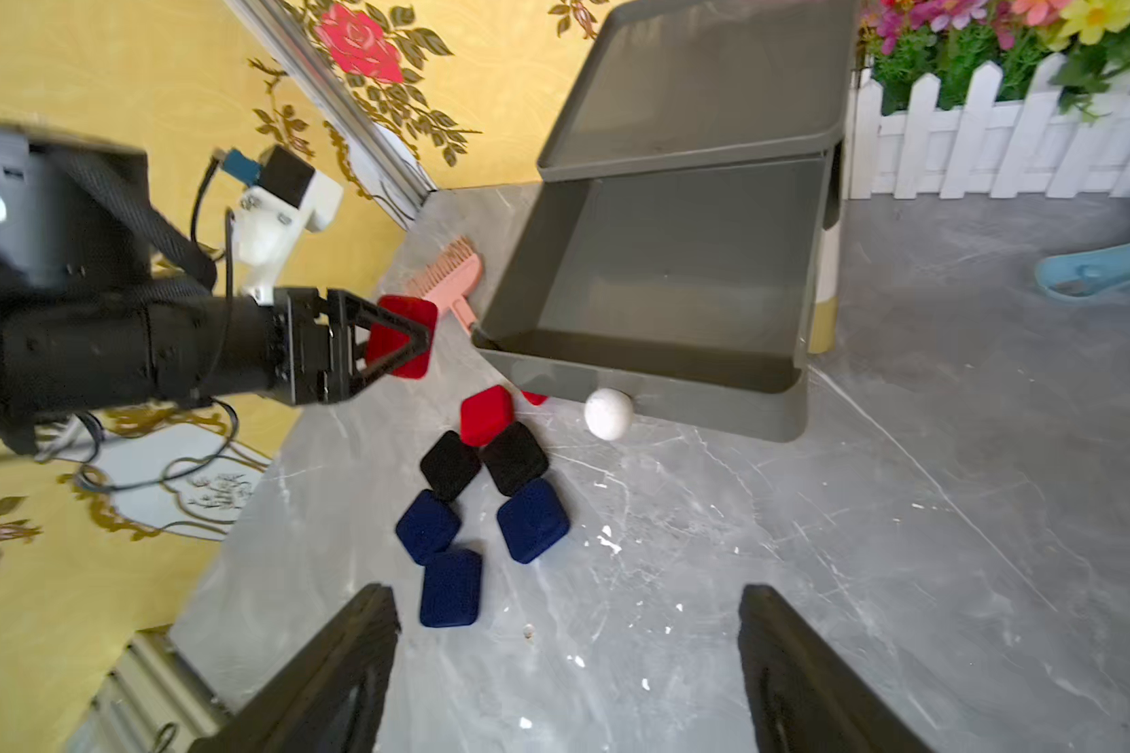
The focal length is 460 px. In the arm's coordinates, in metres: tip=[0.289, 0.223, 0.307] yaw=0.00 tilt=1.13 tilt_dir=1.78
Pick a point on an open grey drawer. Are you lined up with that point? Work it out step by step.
Open grey drawer: at (704, 411)
Spot straight below the gripper: (733, 678)
Offset right in the picture ≈ 0.026 m (measured parallel to the ground, though from here the point appears left of the landing spot)
Offset up in the picture ≈ 0.099 m
Picture right, in the arm's axes = (cos(yaw), sin(yaw)) = (cos(0.00), sin(0.00)) = (1.000, 0.000)
Picture up, in the arm's axes = (-sin(yaw), cos(yaw)) = (0.000, 1.000)
Move = offset right × picture right + offset up × picture up = 0.026 × (1.000, 0.000) + 0.099 × (0.000, 1.000) = (0.026, 0.099) m
Goal = tip + move = (0.289, 0.223) + (0.026, 0.099) = (0.315, 0.322) m
Distance to move = √(0.026² + 0.099²) = 0.102 m
Lined up (within 0.02 m)? 0.102 ≥ 0.02, so no
